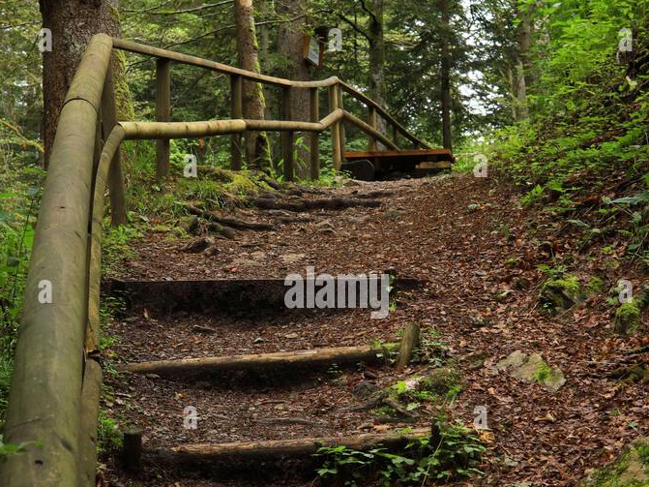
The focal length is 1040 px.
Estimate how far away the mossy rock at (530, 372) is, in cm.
566.8
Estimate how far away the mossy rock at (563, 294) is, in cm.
650.4
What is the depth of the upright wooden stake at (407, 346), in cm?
584.4
